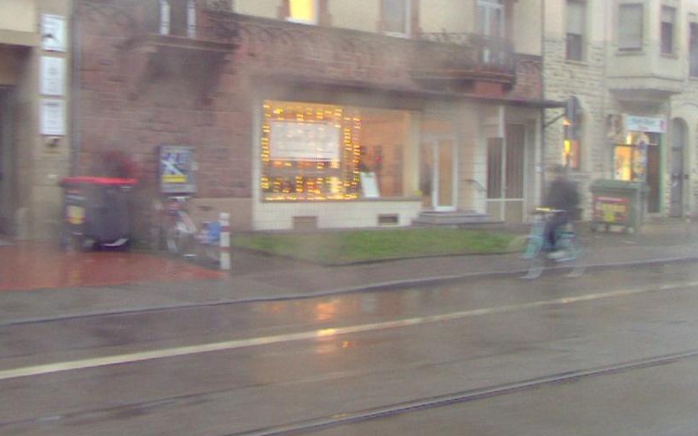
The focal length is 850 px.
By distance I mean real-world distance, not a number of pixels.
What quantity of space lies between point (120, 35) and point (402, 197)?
9.68 metres

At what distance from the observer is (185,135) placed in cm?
1936

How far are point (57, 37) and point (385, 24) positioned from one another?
10.6 m

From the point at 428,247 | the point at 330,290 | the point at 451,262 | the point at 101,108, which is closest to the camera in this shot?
the point at 330,290

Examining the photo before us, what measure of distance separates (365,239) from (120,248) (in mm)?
4775

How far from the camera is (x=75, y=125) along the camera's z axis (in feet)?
57.3

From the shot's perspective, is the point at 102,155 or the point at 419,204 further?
the point at 419,204

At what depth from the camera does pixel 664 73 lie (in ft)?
104

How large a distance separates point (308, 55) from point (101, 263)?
10778 mm

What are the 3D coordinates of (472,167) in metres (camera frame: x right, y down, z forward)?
(3.51, -1.49, 26.61)

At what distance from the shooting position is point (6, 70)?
16948 mm

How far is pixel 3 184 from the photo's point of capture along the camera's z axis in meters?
17.9

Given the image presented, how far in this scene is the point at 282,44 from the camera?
21.3 metres

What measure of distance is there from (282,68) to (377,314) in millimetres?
12415

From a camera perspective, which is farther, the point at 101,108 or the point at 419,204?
the point at 419,204

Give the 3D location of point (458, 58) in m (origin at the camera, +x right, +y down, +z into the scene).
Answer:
(3.09, -4.51, 25.89)

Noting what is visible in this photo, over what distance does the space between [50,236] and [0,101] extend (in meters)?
3.39

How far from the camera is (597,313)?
1051 cm

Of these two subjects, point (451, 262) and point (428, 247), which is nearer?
point (451, 262)

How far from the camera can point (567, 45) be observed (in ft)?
100

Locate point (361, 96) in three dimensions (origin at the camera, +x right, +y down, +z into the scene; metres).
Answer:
(0.28, -3.16, 23.32)

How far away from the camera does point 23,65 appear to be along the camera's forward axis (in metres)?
16.5

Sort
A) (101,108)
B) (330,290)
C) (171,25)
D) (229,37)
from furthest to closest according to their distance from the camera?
(171,25) > (229,37) > (101,108) > (330,290)
